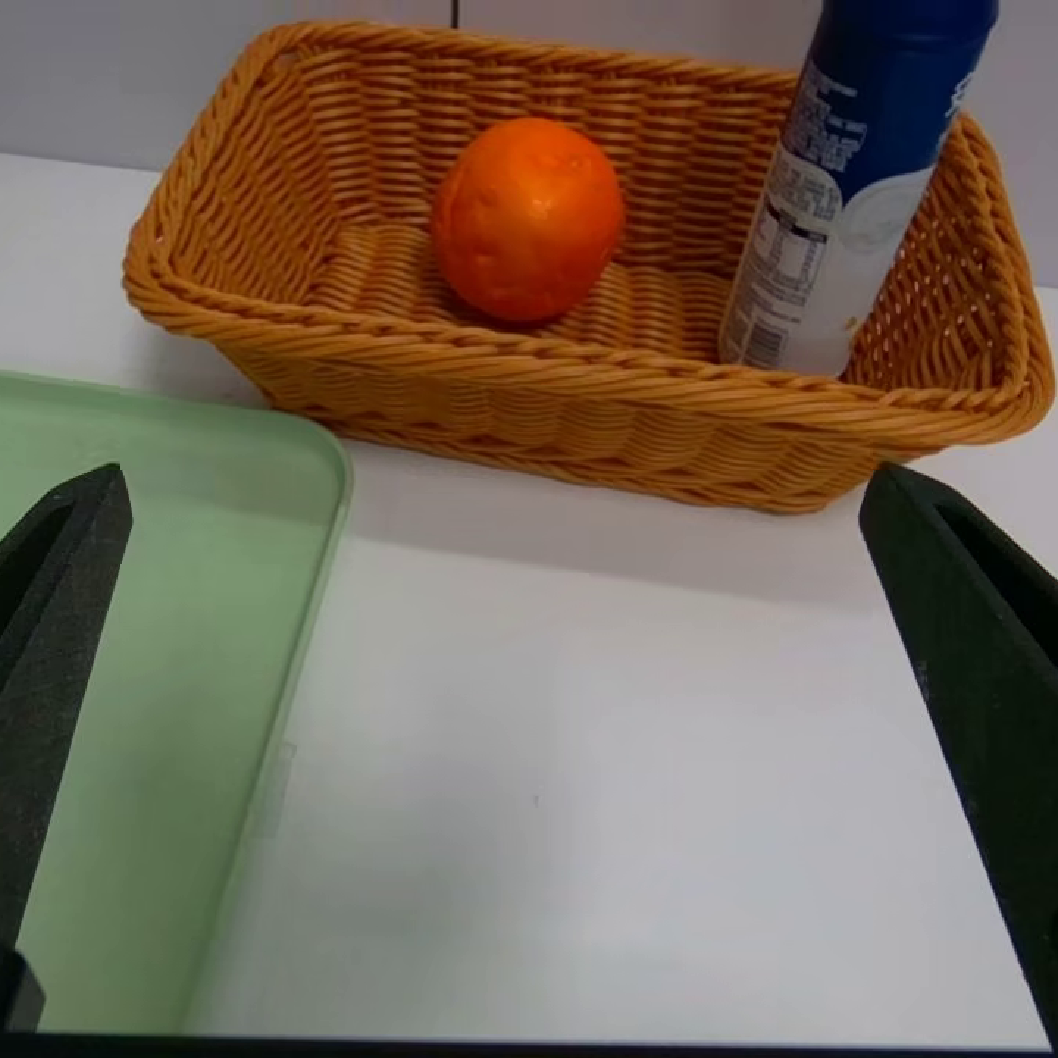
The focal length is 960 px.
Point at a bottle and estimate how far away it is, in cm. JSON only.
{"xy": [895, 49], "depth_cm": 26.2}
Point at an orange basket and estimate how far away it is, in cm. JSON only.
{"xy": [281, 262], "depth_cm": 39.9}
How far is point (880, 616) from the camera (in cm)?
33.2
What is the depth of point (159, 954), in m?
0.261
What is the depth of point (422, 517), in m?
0.356
